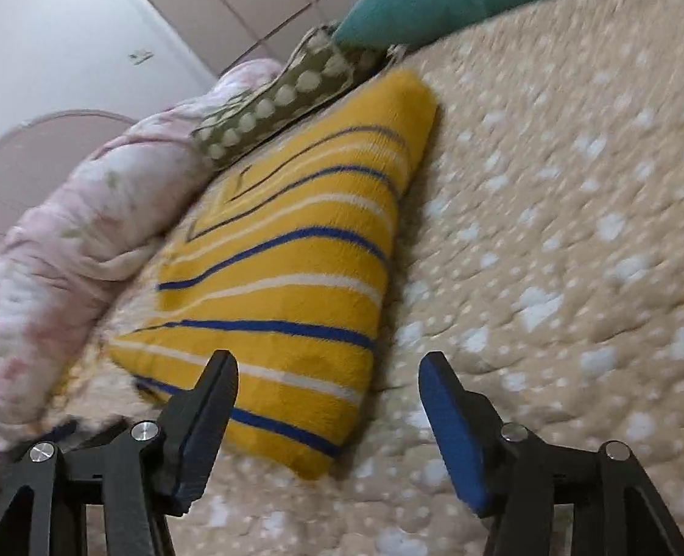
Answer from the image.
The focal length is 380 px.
Prompt: depth check: the spotted bolster at (271, 108) beyond the spot at (262, 35)? Format: JSON
Response: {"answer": false}

Prompt: The yellow striped garment at (284, 278) — depth? Give it in cm. Round it. Format: JSON
Response: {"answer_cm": 17}

Prompt: How far from the camera would you say the pink quilt at (89, 218) is? Give it in cm. Round it. Format: JSON
Response: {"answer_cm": 56}

Prompt: closest to cam between the spot at (253, 86) and the spot at (295, 370)? Format: JSON
Response: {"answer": "spot at (295, 370)"}

Prompt: How much deeper does the spot at (98, 283) sit in the image than the spot at (505, 287)? Give it in cm. Round it. Format: JSON
Response: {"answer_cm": 45}

Prompt: Tell me how far into the scene the spot at (479, 422) sits, measured from the camera. Give it in cm. Round it. Format: JSON
Response: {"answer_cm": 8}

